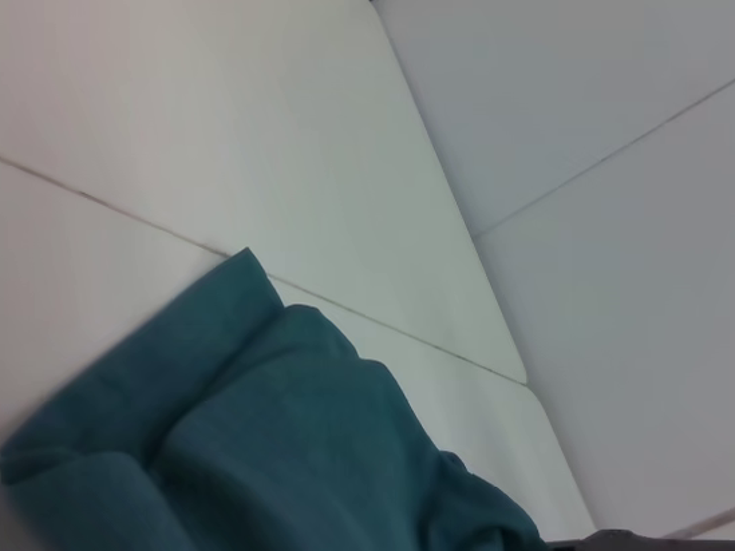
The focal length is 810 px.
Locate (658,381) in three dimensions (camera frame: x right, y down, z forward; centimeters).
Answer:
(28.1, 10.3, 78.7)

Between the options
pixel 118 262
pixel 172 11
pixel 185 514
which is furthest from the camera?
pixel 172 11

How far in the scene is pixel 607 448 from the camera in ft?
2.626

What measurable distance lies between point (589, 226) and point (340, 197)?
0.326 meters

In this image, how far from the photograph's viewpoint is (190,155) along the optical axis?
0.487 metres

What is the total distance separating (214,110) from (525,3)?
1.776 feet

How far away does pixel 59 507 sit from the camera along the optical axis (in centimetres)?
27.1

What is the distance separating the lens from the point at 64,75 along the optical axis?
422 mm

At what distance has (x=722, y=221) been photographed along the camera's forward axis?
78.2 centimetres

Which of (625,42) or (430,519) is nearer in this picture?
(430,519)

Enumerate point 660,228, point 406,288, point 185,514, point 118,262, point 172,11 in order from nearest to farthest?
1. point 185,514
2. point 118,262
3. point 172,11
4. point 406,288
5. point 660,228

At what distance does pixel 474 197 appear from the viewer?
0.950 m

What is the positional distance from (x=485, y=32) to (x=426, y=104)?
0.108m

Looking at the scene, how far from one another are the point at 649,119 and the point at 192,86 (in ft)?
1.666

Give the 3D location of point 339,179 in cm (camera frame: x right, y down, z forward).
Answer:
(-2.3, -7.9, 67.3)

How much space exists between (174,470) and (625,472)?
58.0cm

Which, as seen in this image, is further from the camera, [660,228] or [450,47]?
[450,47]

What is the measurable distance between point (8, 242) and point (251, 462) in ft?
0.431

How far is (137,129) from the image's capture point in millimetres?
453

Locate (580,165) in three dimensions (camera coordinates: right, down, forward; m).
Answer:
(0.228, -0.118, 0.879)

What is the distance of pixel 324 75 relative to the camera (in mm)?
778

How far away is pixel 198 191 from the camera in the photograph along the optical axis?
0.473 metres

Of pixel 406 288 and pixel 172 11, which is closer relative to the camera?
pixel 172 11
